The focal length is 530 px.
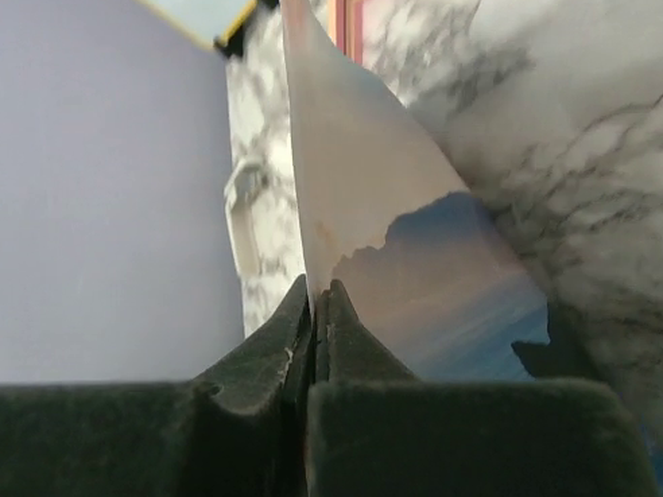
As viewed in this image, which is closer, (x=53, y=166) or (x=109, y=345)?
(x=53, y=166)

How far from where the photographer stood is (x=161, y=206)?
0.772m

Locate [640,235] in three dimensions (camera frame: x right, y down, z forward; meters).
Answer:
(0.133, -0.006, 0.222)

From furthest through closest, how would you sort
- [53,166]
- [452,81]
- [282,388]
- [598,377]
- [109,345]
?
[109,345], [53,166], [452,81], [598,377], [282,388]

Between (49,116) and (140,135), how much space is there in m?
0.117

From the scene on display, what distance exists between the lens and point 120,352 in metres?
0.771

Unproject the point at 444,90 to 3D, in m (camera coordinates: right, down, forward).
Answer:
(0.071, -0.100, 0.328)

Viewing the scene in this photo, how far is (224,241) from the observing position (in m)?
0.818

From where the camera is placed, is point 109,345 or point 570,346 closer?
point 570,346

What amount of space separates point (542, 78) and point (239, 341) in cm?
68.0

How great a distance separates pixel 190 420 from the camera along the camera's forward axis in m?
0.035

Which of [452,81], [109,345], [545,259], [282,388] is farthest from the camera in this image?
[109,345]

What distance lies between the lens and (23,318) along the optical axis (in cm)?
71.3

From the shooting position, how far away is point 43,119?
0.697m

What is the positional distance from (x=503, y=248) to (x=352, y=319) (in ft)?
0.647

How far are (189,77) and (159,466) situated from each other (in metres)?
0.807

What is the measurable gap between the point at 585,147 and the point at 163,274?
0.661m

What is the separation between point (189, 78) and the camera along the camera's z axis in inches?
30.26

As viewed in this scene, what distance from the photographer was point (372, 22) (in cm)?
39.2

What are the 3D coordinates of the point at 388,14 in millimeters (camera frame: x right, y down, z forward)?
(41, -170, 373)

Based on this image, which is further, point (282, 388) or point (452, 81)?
point (452, 81)

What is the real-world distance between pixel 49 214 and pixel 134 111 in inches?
7.15

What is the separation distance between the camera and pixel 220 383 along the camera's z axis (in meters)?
0.080
